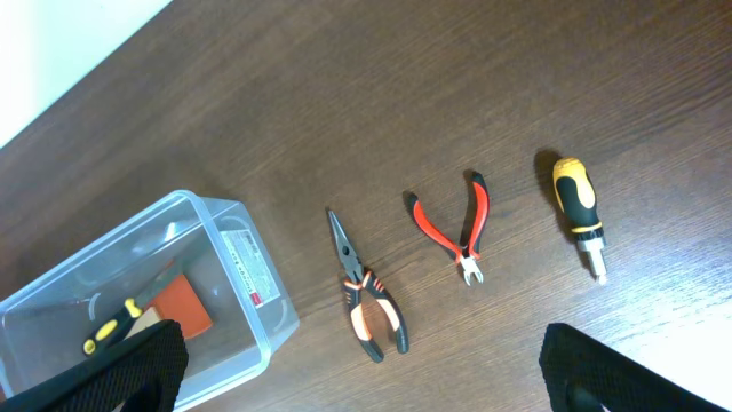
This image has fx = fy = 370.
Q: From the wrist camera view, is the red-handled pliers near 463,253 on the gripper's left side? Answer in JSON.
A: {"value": false}
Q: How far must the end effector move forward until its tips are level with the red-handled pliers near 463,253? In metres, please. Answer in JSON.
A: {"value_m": 0.242}
